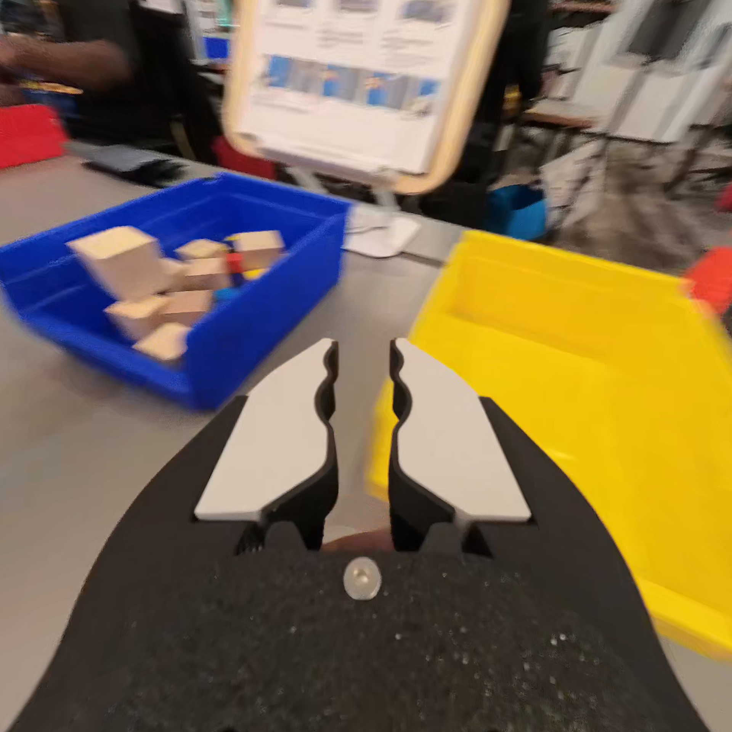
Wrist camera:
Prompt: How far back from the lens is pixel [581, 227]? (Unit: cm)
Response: 239.3 cm.

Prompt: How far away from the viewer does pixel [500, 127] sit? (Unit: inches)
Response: 53.0 in.

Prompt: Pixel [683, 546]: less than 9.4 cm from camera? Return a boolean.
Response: False

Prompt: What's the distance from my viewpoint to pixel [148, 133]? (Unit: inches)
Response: 45.8 in.

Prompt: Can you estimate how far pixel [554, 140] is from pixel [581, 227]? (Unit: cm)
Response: 172.5 cm.

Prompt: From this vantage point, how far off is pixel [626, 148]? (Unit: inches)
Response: 176.0 in.

